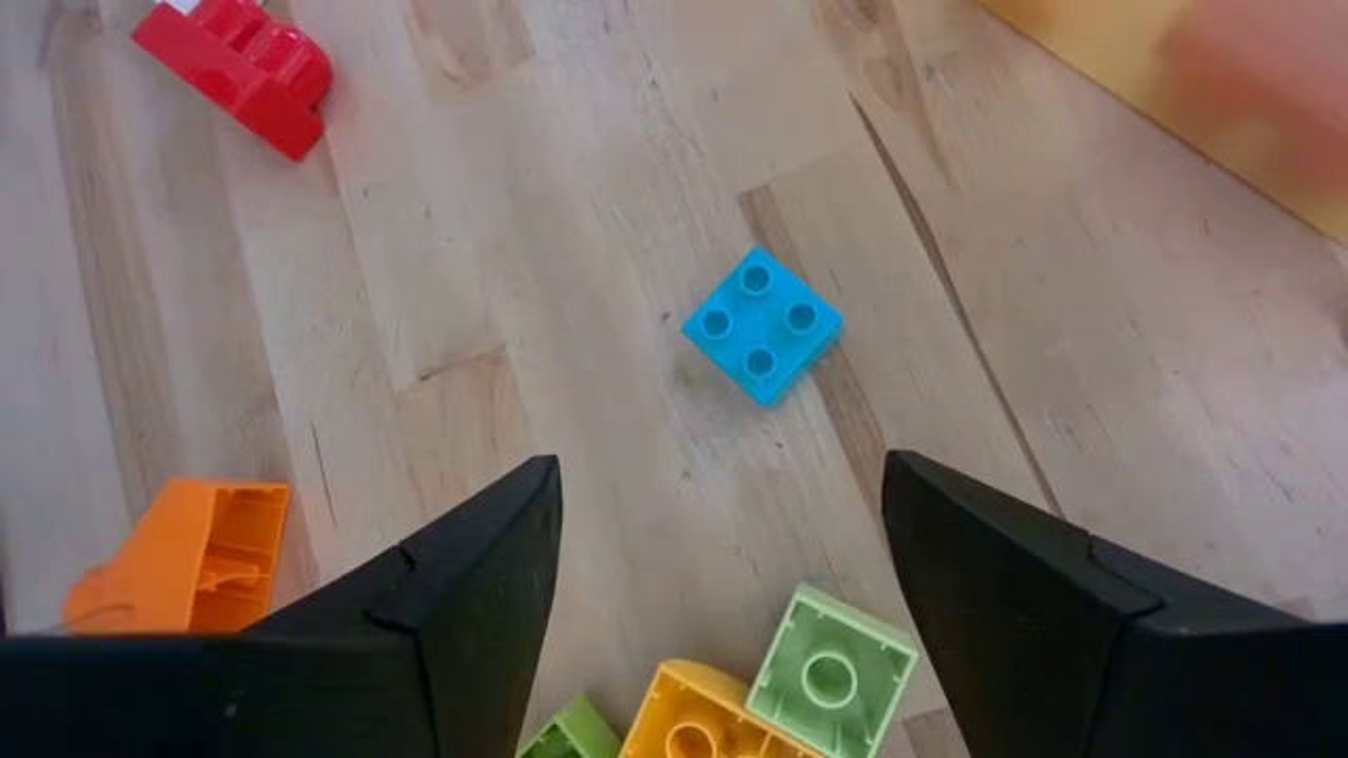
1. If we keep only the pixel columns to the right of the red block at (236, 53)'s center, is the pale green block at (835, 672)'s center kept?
yes
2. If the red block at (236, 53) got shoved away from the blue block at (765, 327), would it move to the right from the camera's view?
no
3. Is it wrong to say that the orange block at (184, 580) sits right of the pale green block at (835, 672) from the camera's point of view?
yes
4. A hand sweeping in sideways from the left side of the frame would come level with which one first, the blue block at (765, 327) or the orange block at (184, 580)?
the orange block
